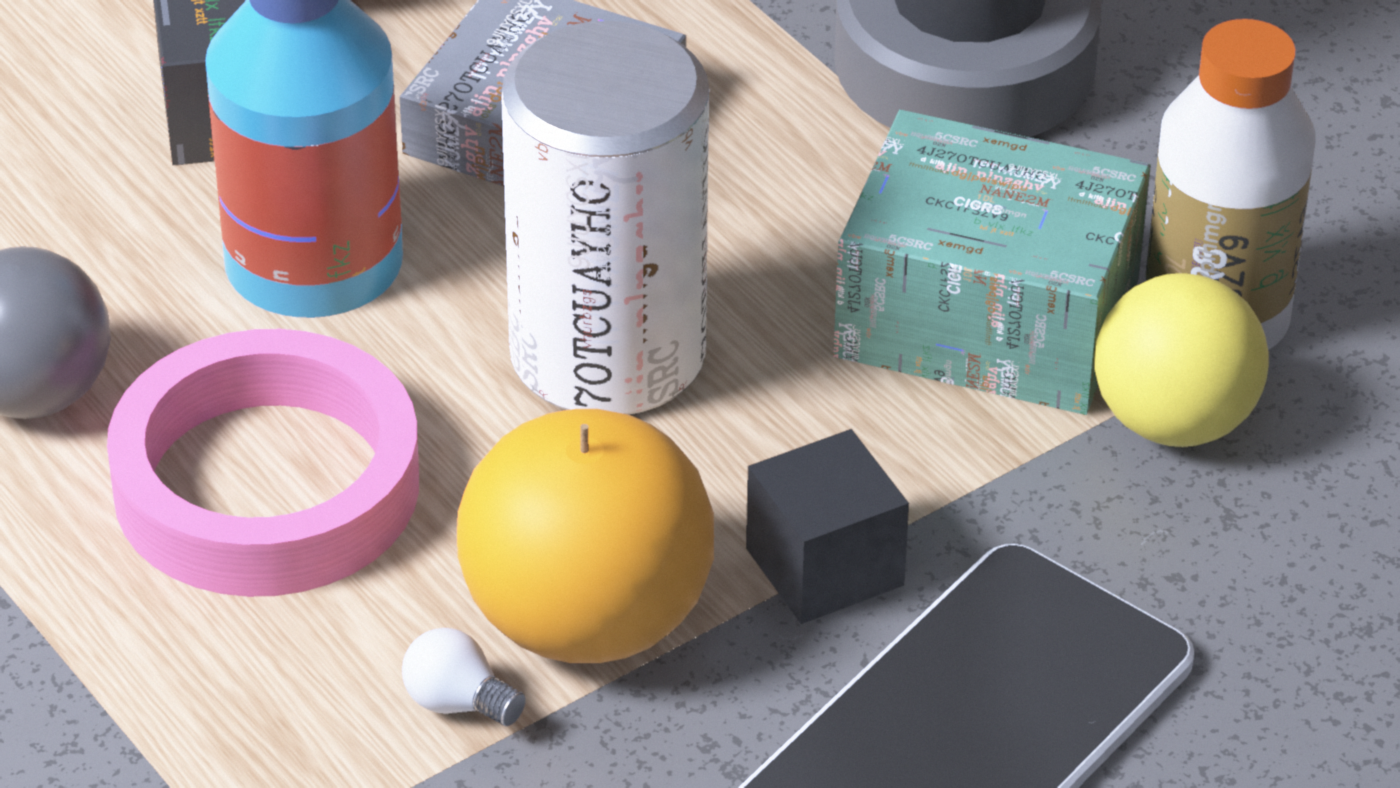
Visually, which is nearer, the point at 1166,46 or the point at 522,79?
the point at 522,79

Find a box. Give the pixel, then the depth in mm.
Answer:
(988, 260), 1414 mm

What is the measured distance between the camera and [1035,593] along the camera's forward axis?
1368 millimetres

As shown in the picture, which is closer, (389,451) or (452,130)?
(389,451)

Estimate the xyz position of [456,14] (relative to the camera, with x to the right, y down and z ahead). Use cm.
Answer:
(-9.0, -14.0, 158.9)

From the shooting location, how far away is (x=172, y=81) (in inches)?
59.03

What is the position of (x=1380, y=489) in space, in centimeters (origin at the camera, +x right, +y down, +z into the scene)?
(22.3, 3.1, 141.5)

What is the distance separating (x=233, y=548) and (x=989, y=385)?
263 mm

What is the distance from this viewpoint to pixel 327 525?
1.365 m

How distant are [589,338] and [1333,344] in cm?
25.8

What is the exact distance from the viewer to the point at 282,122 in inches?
55.51

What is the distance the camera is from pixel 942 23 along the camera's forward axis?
152.2 centimetres

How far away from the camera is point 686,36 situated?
1.581m

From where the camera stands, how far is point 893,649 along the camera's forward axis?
1.350m

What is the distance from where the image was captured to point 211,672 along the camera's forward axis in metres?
1.352

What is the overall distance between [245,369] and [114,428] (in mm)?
53

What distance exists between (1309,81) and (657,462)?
364 millimetres
